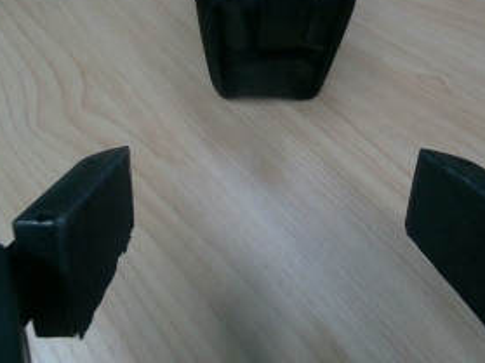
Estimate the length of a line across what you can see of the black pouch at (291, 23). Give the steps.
Physical span: about 6.8 cm
Edge pixels: (199, 23), (346, 23)
Span in the image = 346 - 199 = 147 px
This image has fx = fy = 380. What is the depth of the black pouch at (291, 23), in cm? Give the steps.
Distance = focal length * physical span / span in the image = 380 * 6.8 / 147 = 17.6 cm
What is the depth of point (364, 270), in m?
0.15
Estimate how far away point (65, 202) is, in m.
0.07
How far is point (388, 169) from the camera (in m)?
0.18
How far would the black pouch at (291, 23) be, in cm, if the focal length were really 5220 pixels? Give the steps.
Distance = focal length * physical span / span in the image = 5220 * 6.8 / 147 = 241.5 cm
